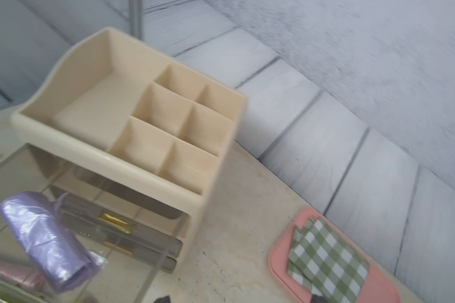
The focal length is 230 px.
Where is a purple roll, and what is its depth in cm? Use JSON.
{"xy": [68, 265], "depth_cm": 21.7}
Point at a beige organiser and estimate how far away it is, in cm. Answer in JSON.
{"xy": [122, 93], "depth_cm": 29.0}
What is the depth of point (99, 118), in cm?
26.3
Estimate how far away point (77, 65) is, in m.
0.252
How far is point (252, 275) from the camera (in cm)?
46.2
